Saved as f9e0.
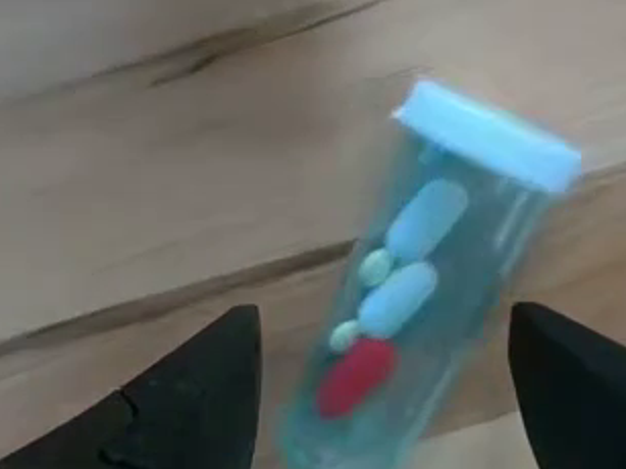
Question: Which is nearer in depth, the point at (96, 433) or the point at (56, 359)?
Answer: the point at (96, 433)

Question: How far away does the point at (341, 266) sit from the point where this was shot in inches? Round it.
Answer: 5 inches

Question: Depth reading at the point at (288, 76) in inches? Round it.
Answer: 4 inches

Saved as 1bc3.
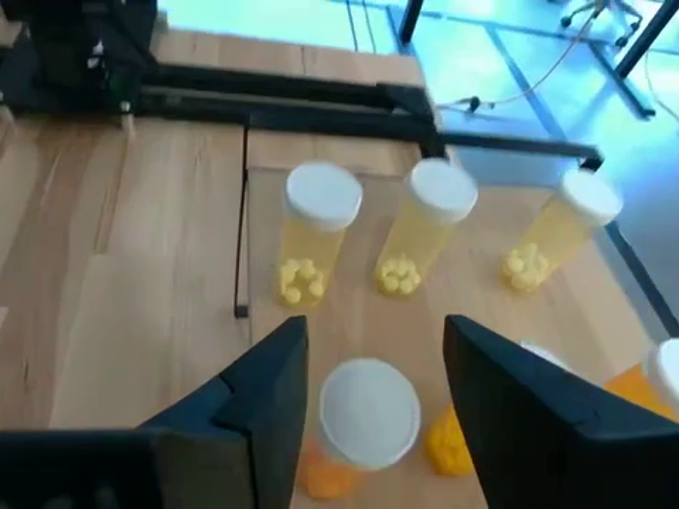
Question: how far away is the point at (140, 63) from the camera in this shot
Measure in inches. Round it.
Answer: 18 inches

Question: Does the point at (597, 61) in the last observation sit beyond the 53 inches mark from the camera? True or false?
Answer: true

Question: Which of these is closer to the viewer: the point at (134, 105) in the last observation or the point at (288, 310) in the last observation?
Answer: the point at (288, 310) in the last observation

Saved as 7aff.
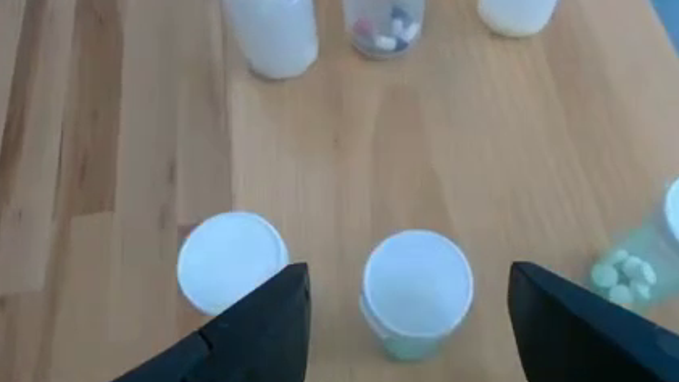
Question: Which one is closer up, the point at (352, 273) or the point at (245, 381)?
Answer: the point at (245, 381)

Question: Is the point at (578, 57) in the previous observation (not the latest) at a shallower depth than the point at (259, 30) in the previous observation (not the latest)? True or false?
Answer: false

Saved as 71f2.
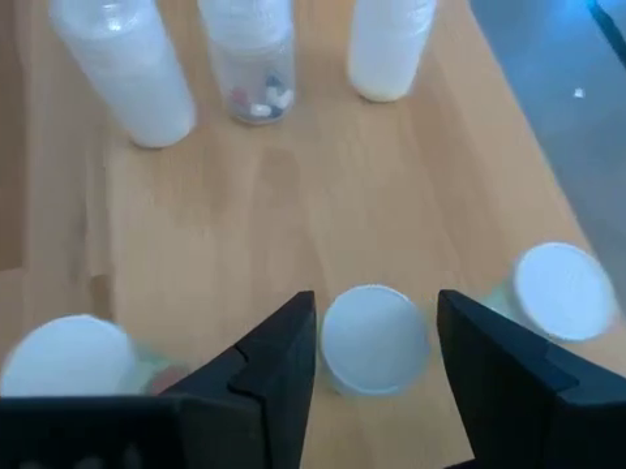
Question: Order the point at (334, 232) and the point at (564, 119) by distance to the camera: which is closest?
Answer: the point at (334, 232)

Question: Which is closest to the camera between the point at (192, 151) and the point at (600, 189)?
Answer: the point at (192, 151)

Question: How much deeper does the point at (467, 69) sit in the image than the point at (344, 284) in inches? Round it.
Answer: 2 inches

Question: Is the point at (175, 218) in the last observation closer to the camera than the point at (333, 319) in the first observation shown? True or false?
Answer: false

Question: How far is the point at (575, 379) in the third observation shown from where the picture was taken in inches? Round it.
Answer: 3 inches

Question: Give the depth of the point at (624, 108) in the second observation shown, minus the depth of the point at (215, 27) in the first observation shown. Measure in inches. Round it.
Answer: 99 inches

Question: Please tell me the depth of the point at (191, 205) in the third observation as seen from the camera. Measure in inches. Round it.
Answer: 15 inches

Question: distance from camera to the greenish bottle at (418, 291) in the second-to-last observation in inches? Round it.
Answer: 5 inches

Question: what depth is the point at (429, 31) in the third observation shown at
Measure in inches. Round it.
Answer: 9 inches

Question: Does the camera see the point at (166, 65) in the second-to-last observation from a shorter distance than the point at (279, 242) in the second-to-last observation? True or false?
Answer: false

